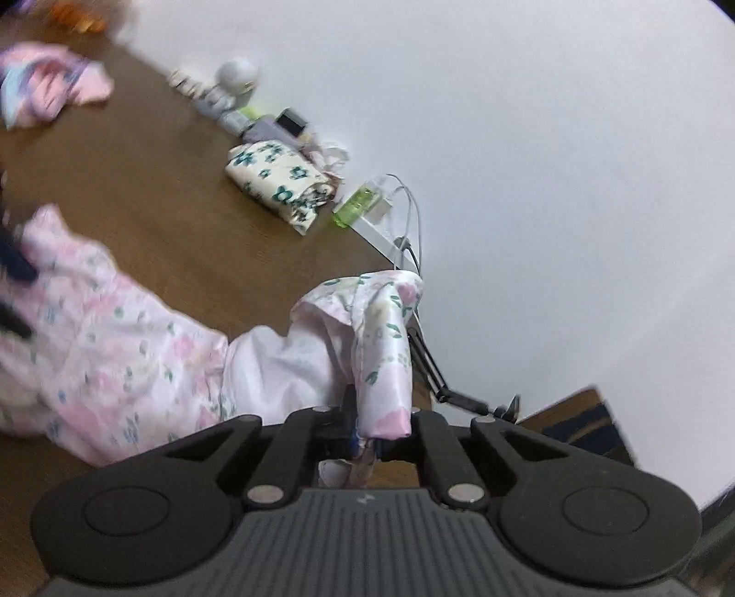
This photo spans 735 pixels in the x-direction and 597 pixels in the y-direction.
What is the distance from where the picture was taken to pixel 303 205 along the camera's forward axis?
0.474 metres

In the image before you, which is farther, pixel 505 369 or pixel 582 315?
pixel 505 369

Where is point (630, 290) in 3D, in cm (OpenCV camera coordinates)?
(73.6, -6.8, 76.1)

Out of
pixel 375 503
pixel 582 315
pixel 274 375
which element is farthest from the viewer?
pixel 582 315

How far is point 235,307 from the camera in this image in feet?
0.963

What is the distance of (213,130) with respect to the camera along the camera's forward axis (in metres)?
0.498

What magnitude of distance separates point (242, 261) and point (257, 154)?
186 mm

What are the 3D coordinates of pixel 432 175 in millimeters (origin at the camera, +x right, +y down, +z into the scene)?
(128, -283, 652)

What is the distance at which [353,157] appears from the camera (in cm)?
63.8

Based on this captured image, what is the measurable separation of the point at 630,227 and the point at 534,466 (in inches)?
35.84

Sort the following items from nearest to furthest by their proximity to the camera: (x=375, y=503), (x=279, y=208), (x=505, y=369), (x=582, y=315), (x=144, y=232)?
(x=375, y=503) < (x=144, y=232) < (x=279, y=208) < (x=582, y=315) < (x=505, y=369)

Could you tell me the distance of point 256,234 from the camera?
0.396m

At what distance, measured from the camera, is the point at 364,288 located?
5.81 inches

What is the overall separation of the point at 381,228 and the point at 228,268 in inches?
16.67

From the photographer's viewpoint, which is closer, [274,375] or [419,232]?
[274,375]

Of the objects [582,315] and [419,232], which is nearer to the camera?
[419,232]

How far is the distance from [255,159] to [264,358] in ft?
1.168

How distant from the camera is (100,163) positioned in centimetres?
25.4

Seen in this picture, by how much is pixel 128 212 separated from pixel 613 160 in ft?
2.943

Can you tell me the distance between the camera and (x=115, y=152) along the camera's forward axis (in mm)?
280

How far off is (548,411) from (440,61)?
2.602 ft

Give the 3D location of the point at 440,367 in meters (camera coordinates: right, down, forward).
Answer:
(0.193, 0.143, 0.912)

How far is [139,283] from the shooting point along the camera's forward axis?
0.225 metres
